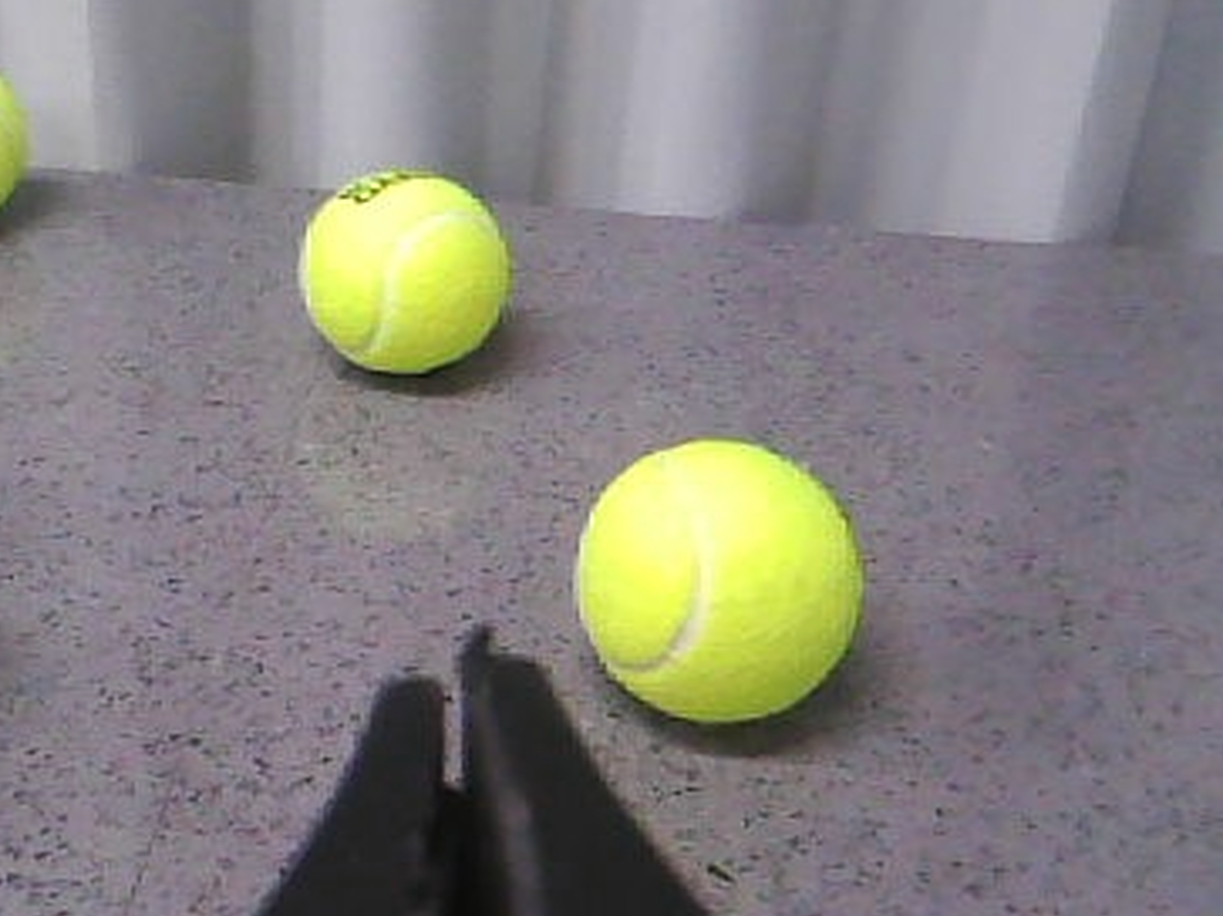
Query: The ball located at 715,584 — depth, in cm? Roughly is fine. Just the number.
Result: 37
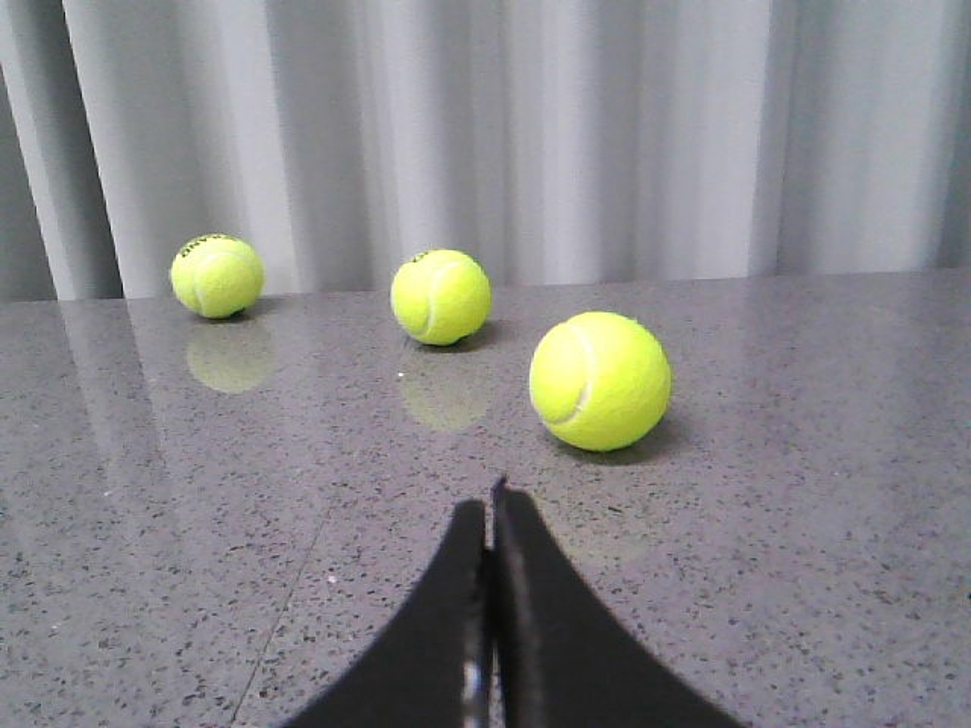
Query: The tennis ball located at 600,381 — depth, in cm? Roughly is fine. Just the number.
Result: 33
